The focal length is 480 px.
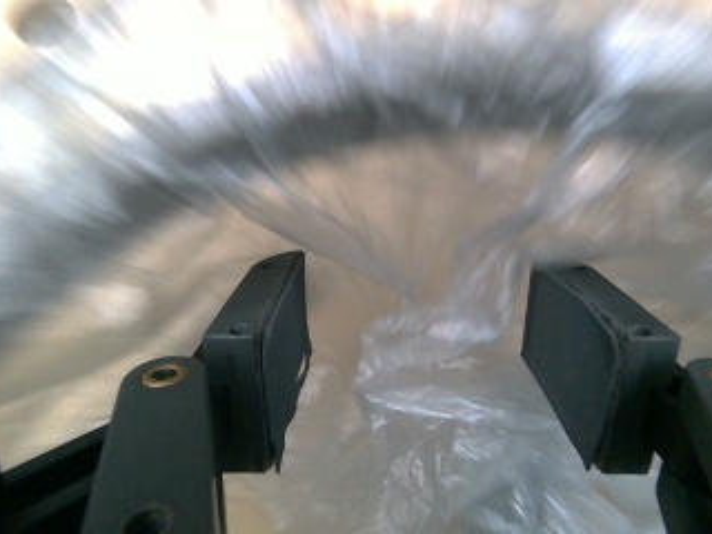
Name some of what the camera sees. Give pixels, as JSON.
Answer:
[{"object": "bag", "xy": [430, 390]}]

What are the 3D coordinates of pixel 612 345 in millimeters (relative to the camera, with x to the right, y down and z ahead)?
(42, 13, 76)

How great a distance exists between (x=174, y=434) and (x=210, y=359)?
1.7 centimetres

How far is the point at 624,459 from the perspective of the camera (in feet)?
0.255

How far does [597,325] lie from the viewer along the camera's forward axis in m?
0.081

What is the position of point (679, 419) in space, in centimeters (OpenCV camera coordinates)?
(4.8, 2.3, 6.9)

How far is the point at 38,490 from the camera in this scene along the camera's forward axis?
6.6 centimetres

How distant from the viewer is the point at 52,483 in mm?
67

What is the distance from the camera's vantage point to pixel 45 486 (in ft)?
0.219

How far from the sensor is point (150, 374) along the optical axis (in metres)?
0.073

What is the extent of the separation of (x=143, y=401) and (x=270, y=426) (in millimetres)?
21

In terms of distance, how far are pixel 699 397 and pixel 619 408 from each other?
1.4cm

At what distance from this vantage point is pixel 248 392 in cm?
7.7

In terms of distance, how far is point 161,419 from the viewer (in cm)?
6.3
